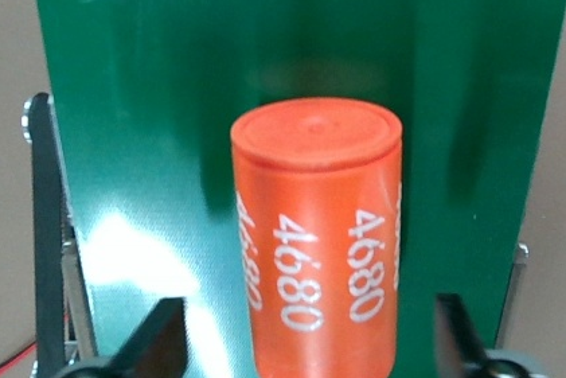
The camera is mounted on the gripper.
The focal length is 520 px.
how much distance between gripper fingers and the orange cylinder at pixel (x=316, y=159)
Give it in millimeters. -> roughly 68 millimeters
